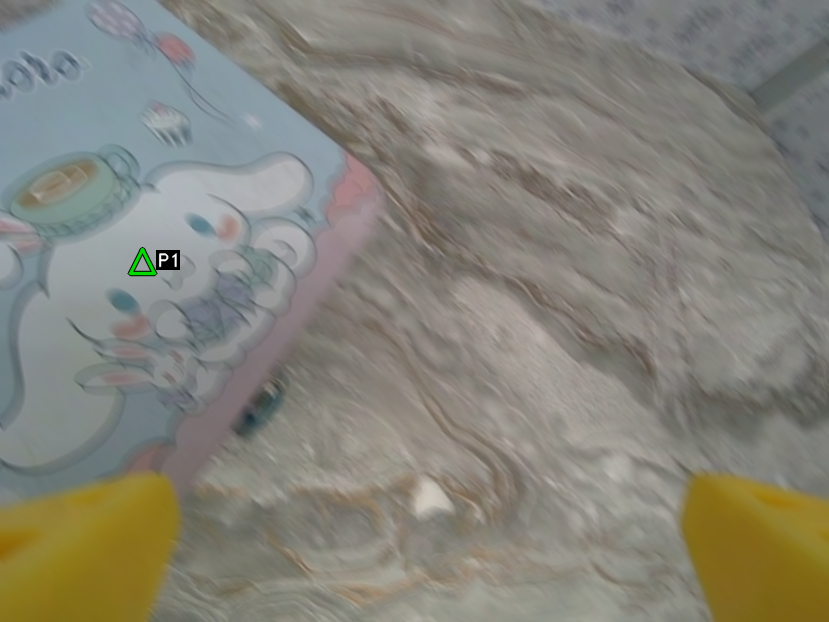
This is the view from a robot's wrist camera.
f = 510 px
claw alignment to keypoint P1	left by 0.08 meters and up by 0.02 meters
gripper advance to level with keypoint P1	0.07 meters
